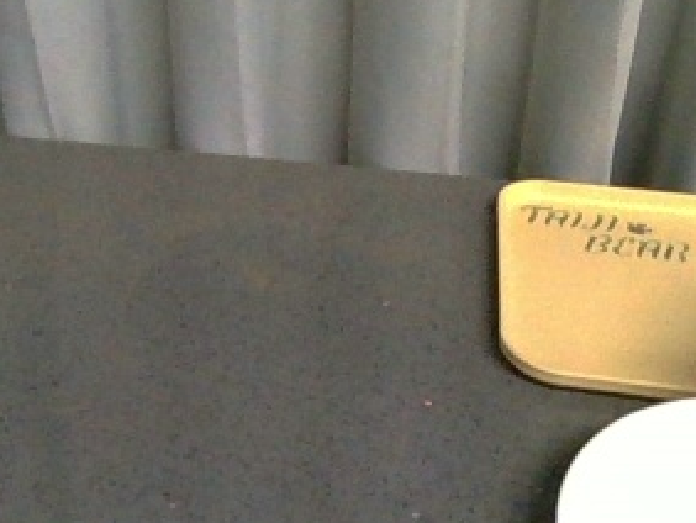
Q: What is the depth value of the spot at pixel (630, 55), in centimeters?
A: 67.3
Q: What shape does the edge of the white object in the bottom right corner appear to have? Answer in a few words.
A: Curved, like a circle
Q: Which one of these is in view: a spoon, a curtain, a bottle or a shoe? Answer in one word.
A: Curtain
Q: Which is nearest the camera out of the spot at pixel (398, 479) and the bear tray located at (670, 294)?
A: spot at pixel (398, 479)
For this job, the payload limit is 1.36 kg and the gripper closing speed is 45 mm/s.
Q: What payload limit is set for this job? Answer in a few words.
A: 1.36 kg
Q: Which is the more distant of the spot at pixel (531, 428) and the spot at pixel (499, 250)?
A: spot at pixel (499, 250)
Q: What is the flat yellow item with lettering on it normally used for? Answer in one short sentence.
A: It is normally used for carrying or holding things such as food.
